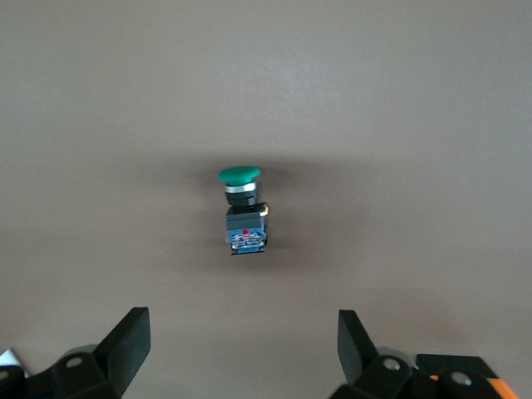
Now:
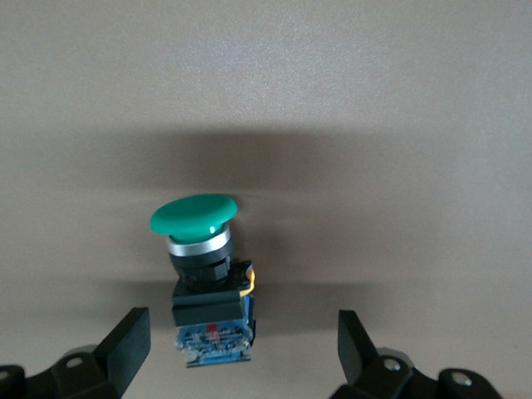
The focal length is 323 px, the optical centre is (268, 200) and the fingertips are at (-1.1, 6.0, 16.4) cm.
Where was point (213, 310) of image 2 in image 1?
[246, 221]
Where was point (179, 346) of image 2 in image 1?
[228, 242]
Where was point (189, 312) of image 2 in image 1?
[234, 223]
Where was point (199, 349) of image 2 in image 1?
[238, 244]
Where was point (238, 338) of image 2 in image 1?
[258, 239]
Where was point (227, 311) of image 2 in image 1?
[253, 222]
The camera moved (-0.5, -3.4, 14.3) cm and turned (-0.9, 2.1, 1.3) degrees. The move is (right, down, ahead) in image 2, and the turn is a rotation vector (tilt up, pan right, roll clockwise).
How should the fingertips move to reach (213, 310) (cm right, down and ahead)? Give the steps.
Match in image 1: (246, 221)
Lens distortion: small
With the camera's turn undone = (246, 221) rotated by (0.9, -2.1, -1.3) degrees = (235, 217)
Disparity in y = 217 - 310 = -93 px
Pixels from centre = 217 - 200 = 17 px
Depth = (focal length * move down - pixels from centre * move ahead) / disparity = (323 * (-3.4) - 17 * 14.3) / (-93) = (-1098.2 - 243.1) / (-93) = -1341.3 / (-93) = 14.4 cm
Right of the camera = (x - centre x) * depth / focal length = (213 - 268) * 14.4 / 323 = -2.5 cm
Down from the camera = (y - centre y) * depth / focal length = (310 - 200) * 14.4 / 323 = 4.9 cm
From the fingertips = (right, down, depth) - fingertips = (-2.5, 4.9, 14.4) - (-1.1, 6.0, 16.4) = (-1.4, -1.1, -2.0) cm
Between the fingers? maybe
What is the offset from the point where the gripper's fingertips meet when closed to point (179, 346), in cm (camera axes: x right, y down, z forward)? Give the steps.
Match in image 1: (228, 242)
Lens distortion: small
With the camera's turn undone = (228, 242) rotated by (0.9, -2.1, -1.3) degrees = (217, 238)
Disparity in y = 238 - 346 = -108 px
Pixels from centre = 238 - 200 = 38 px
Depth = (focal length * move down - pixels from centre * move ahead) / disparity = (323 * (-3.4) - 38 * 14.3) / (-108) = (-1098.2 - 543.4) / (-108) = -1641.6 / (-108) = 15.2 cm
Right of the camera = (x - centre x) * depth / focal length = (179 - 268) * 15.2 / 323 = -4.2 cm
Down from the camera = (y - centre y) * depth / focal length = (346 - 200) * 15.2 / 323 = 6.9 cm
From the fingertips = (right, down, depth) - fingertips = (-4.2, 6.9, 15.2) - (-1.1, 6.0, 16.4) = (-3.1, 0.9, -1.2) cm
Between the fingers? maybe
